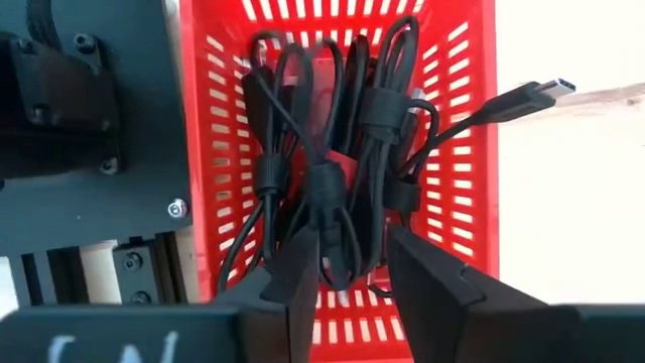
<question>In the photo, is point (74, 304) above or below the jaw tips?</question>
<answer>In the photo, point (74, 304) is below the jaw tips.</answer>
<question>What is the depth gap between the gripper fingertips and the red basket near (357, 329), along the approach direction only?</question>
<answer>In the gripper's forward direction, the gap from the tips to the red basket near (357, 329) measures 0.018 m.</answer>
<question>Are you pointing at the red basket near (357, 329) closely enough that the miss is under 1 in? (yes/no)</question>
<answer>No</answer>
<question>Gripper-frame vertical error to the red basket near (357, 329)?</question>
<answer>In the gripper frame, the vertical correction needed to align with the red basket near (357, 329) is 0.055 m down.</answer>
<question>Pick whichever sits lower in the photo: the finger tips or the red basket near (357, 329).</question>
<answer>The red basket near (357, 329) is lower in the photo.</answer>
